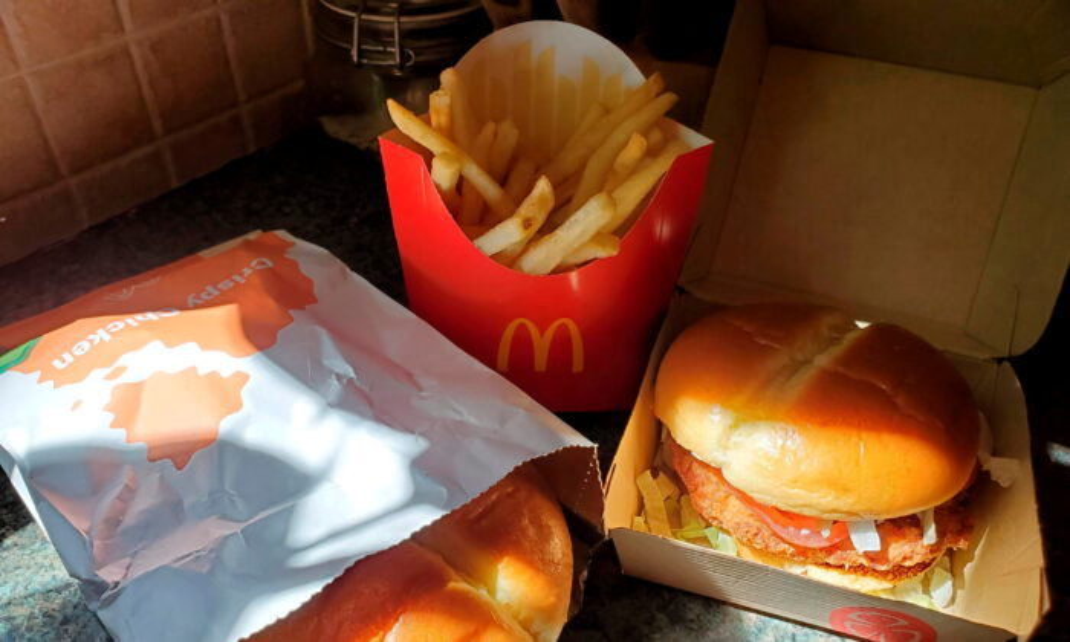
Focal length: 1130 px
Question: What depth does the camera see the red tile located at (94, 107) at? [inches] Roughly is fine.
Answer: 32 inches.

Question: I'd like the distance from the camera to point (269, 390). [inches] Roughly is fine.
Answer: 23 inches.

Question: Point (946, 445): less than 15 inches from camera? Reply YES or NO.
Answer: NO.

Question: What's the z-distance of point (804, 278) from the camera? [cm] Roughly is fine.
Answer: 74 centimetres.

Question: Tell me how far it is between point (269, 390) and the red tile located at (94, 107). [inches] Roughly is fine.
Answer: 14 inches.

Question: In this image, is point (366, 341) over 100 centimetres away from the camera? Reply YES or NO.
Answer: NO.

